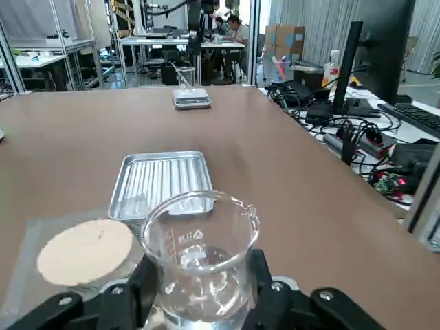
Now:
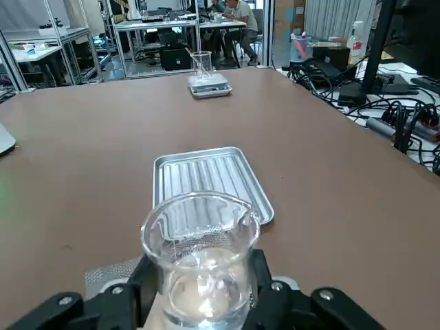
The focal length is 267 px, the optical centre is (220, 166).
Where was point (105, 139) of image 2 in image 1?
[87, 138]
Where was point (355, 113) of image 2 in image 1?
[317, 129]
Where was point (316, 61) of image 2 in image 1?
[294, 83]
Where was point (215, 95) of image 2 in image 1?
[195, 107]
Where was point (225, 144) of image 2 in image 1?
[192, 149]
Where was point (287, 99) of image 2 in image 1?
[260, 114]
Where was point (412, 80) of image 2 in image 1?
[378, 105]
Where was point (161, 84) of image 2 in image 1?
[150, 95]
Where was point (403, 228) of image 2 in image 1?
[324, 223]
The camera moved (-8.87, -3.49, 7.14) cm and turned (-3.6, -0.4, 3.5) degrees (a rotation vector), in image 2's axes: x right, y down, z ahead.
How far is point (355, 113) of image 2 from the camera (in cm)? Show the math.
Same point in image 1: (317, 129)
Lens distortion: small
With the camera's turn undone = (317, 129) rotated by (3.6, 0.4, -3.5) degrees = (317, 106)
Shift in x = 317 - 355 = -38 px
Pixels from centre = 317 - 220 = 97 px
Depth = (focal length × move right - pixels from centre × move ahead) / shift = (267 × (-8.87) - 97 × 7.14) / (-38) = (-2368.29 - 692.58) / (-38) = -3060.87 / (-38) = 80.5 cm
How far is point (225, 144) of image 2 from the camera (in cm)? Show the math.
Same point in image 1: (192, 149)
Lens distortion: small
With the camera's turn undone = (192, 149) rotated by (3.6, 0.4, -3.5) degrees = (192, 134)
Shift in x = 192 - 225 = -33 px
Pixels from centre = 192 - 220 = -28 px
Depth = (focal length × move right - pixels from centre × move ahead) / shift = (267 × (-8.87) - (-28) × 7.14) / (-33) = (-2368.29 - (-199.92)) / (-33) = -2168.37 / (-33) = 65.7 cm
